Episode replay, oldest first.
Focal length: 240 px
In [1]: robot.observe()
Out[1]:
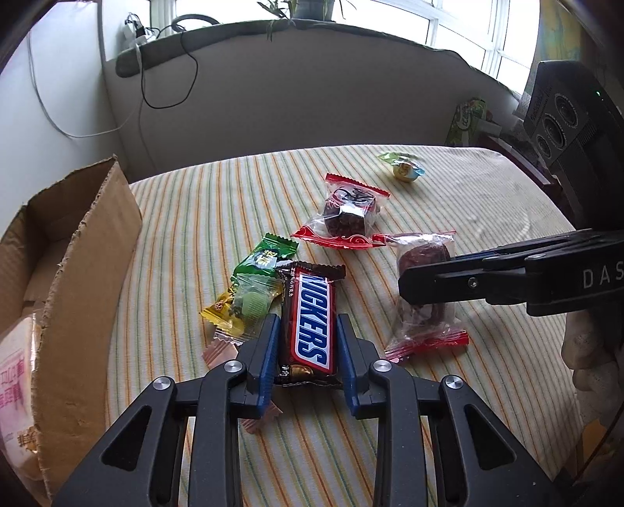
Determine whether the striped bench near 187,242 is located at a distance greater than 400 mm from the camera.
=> no
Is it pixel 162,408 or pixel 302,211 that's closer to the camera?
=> Going with pixel 162,408.
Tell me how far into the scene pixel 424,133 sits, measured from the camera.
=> It's about 682 mm away.
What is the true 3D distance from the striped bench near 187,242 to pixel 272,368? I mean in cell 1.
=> Close to 116 mm.
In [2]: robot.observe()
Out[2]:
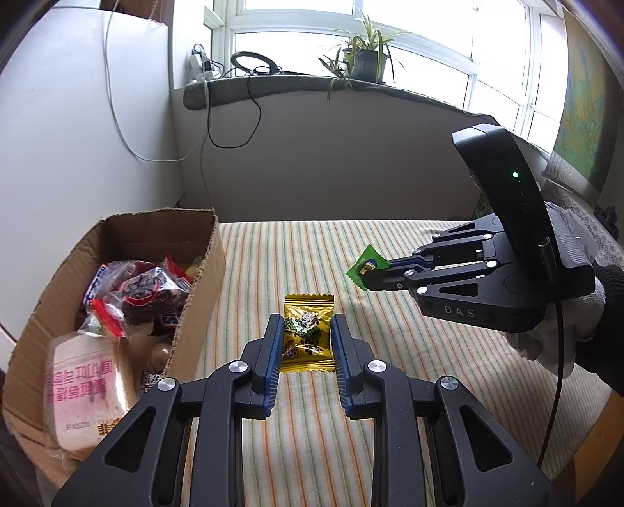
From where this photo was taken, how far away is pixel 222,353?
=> The depth is 171 mm.
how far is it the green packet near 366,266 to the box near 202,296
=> Just about 132 mm.
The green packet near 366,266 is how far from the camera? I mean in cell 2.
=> Depth: 198 mm.
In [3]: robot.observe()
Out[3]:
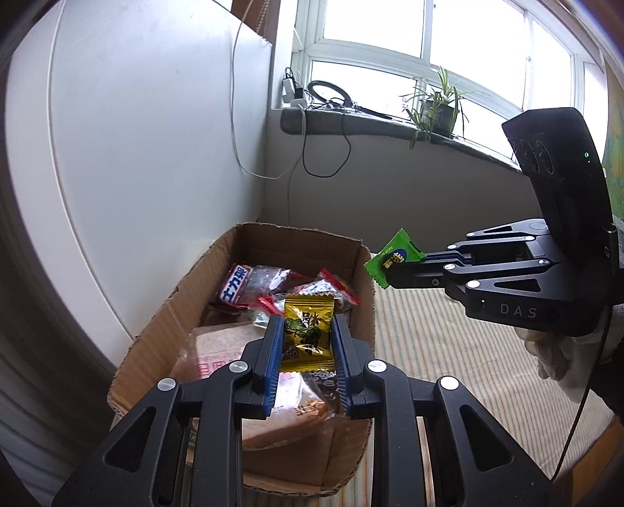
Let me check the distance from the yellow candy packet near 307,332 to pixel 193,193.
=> About 273 mm apart.
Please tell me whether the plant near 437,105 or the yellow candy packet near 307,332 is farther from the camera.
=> It would be the plant.
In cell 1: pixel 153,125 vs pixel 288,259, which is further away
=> Pixel 153,125, by depth.
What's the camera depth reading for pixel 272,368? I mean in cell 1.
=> Its depth is about 86 mm.
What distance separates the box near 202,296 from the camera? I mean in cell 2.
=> 160 mm.
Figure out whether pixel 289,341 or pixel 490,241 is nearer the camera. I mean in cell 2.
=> Should be pixel 289,341.
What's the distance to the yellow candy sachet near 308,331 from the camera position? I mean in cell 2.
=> Approximately 115 mm.
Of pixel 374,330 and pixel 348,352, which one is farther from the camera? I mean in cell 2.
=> Pixel 374,330 is deeper.
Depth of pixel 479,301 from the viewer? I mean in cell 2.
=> 99 mm from the camera.
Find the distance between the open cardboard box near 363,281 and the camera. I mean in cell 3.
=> The depth is 251 mm.
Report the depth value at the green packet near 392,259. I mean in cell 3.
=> I'd estimate 158 mm.
